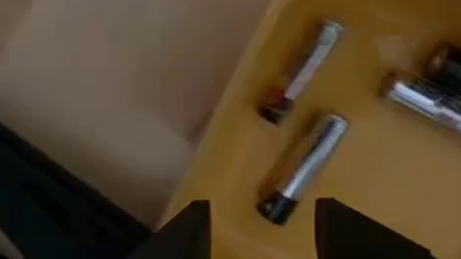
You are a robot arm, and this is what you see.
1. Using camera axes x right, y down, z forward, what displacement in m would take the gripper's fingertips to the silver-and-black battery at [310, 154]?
(0.027, -0.014, 0.066)
